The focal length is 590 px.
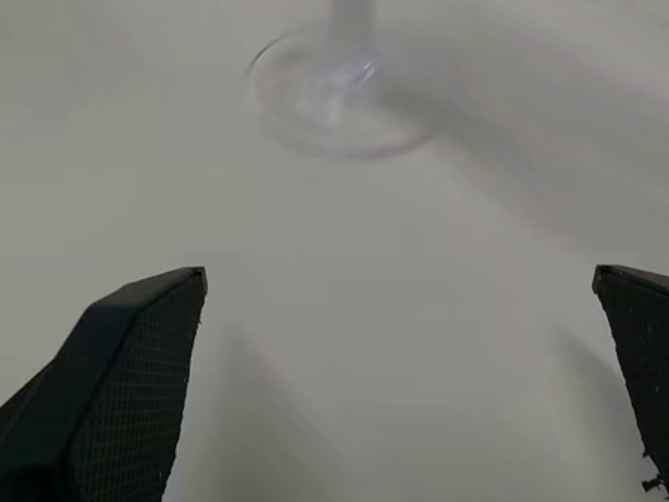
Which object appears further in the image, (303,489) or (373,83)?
(373,83)

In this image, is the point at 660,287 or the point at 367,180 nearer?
the point at 660,287

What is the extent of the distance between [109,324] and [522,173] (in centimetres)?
13.9

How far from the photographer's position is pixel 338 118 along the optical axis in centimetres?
19.1

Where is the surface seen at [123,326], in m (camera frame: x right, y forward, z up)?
(-0.026, 0.072, -0.009)

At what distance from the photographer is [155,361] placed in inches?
3.07

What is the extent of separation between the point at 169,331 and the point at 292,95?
0.13 metres

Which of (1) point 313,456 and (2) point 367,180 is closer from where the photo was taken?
(1) point 313,456

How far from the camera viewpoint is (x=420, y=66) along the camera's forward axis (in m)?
0.21

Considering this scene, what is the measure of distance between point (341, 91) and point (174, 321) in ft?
0.43

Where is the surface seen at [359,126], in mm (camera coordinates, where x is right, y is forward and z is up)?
(8, 189, 40)

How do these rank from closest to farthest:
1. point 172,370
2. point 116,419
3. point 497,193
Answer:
point 116,419 → point 172,370 → point 497,193

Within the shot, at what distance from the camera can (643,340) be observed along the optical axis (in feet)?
0.29

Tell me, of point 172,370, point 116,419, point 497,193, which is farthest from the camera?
point 497,193

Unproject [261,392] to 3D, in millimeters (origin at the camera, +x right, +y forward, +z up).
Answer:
(-14, 115, -27)

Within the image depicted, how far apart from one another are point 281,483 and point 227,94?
13.4 centimetres

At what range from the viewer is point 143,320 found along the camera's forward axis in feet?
0.25

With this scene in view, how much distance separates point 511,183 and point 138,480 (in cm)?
13.7

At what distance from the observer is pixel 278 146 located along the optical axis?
0.18 meters

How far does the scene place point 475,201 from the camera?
6.69 inches

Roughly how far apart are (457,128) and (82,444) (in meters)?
0.16

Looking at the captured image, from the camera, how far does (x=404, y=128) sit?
189 millimetres

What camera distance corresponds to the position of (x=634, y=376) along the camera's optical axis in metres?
0.09
